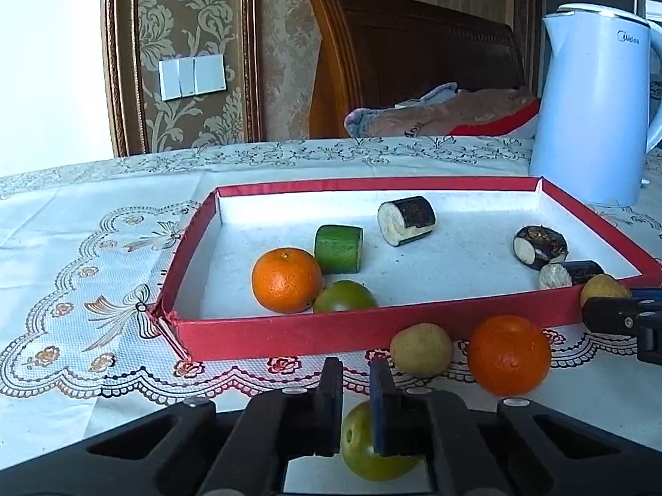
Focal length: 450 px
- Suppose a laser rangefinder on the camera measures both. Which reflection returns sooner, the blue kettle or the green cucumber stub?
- The green cucumber stub
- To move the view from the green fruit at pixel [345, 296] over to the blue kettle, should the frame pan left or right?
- Right
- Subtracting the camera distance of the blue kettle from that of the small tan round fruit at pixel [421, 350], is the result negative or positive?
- Negative
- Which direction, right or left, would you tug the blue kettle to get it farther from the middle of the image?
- Right
